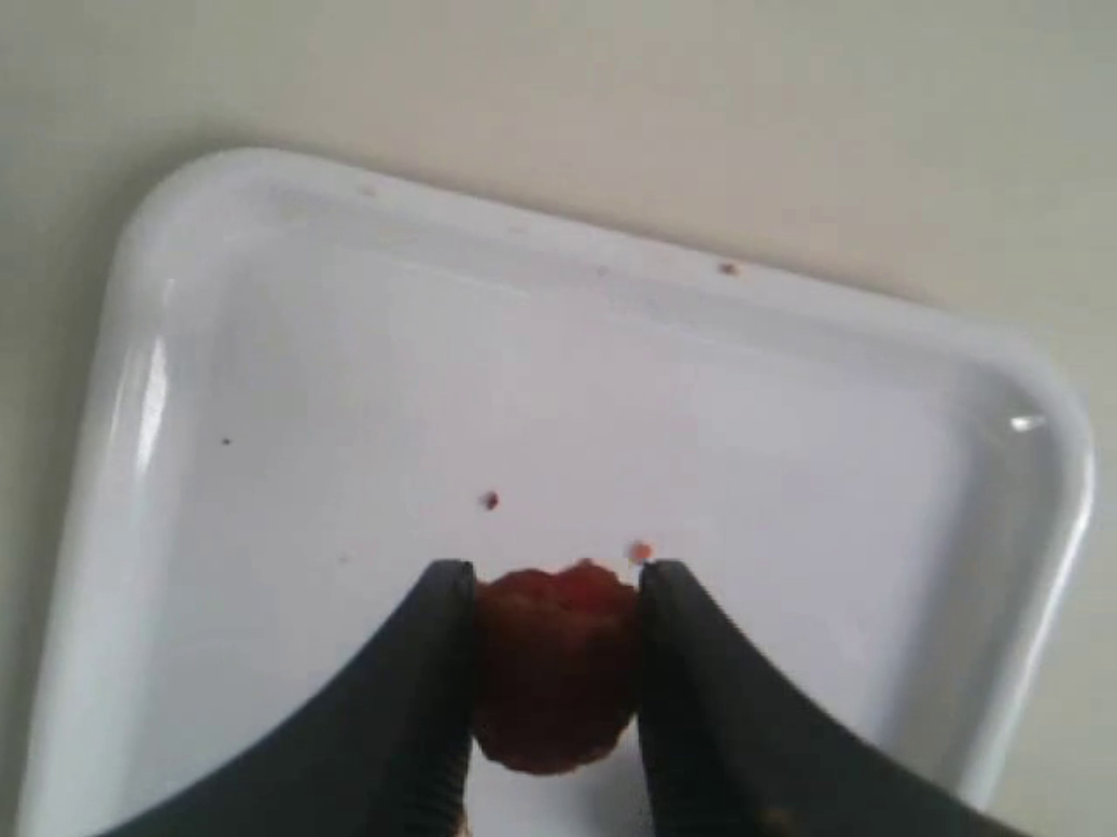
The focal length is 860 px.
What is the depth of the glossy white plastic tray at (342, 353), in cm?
17.8
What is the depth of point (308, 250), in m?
0.180
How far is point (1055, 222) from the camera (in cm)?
16.4
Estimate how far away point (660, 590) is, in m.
0.106
